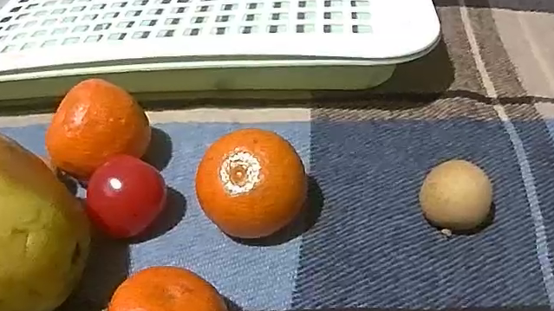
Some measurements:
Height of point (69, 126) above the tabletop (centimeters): 3.2
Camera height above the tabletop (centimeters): 15.2
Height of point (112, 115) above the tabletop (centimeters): 3.2
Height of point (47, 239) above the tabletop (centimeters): 3.5
